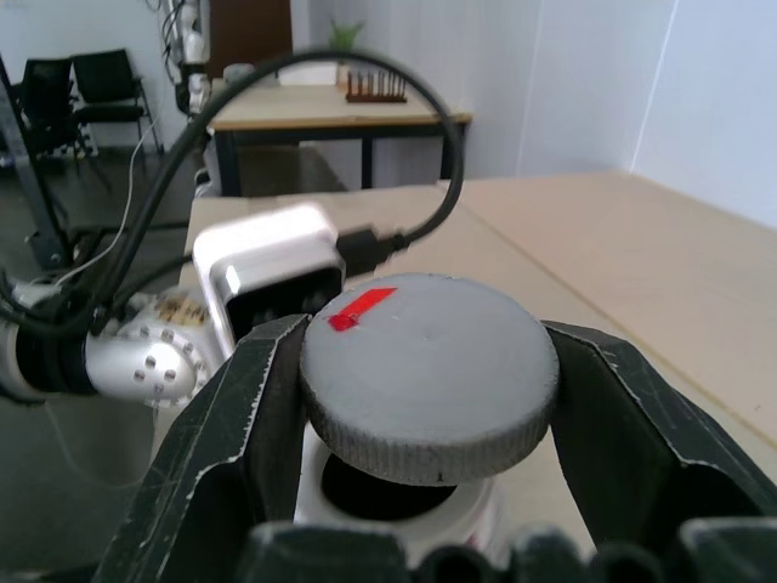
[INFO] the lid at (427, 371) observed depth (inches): 3.4
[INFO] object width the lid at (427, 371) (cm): 4.6
